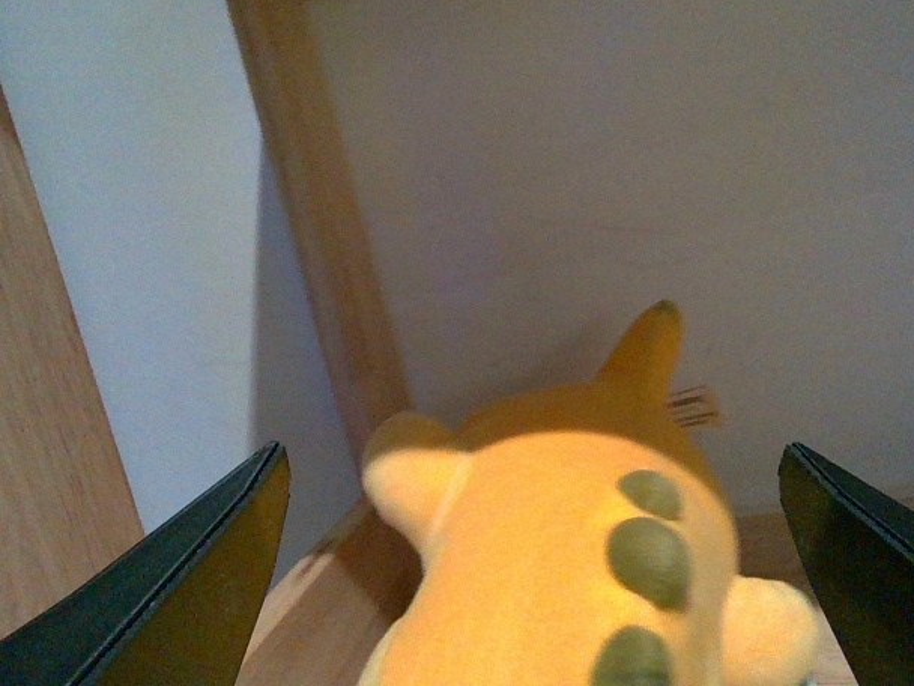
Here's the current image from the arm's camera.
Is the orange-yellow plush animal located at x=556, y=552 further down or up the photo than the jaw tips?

down

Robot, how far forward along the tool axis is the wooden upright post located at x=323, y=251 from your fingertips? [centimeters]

25

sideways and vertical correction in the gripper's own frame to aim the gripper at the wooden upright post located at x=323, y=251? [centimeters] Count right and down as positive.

-10, 6

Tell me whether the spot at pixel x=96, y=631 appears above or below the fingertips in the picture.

below

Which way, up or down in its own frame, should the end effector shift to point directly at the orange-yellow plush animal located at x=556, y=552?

down

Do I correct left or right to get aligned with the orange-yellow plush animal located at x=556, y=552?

right

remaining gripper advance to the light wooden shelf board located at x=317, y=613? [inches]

3

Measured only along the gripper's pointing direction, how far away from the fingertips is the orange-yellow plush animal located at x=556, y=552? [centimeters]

3

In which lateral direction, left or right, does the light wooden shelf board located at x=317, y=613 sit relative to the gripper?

left

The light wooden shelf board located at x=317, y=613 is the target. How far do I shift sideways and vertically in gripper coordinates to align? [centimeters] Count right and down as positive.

-8, 16

